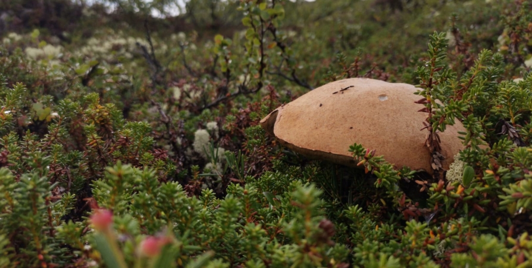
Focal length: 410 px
From this vantage point, how far off is the brown mushroom cap, in cm? Reply in plain English.
About 24.6 cm.
Estimate, in the real 3D scene, the distance from the brown mushroom cap at <360, 124> to the surface at <526, 187>. Measure in cm. Reply in plain English.
About 9.0 cm apart.
Is the surface at <41, 126> less than 20 cm away from where the picture was taken?
no
the depth at the surface at <175, 202>, in cm? Reply in plain English.
Close to 20.2 cm.
Work out which of the surface at <526, 187> and the surface at <340, 125> is closer to the camera. Reply in plain English.
It looks like the surface at <526, 187> is nearer.
Next, the distance between the surface at <41, 126> and the surface at <175, 202>. Measure in cm. Reply in plain English.
Roughly 18.7 cm.
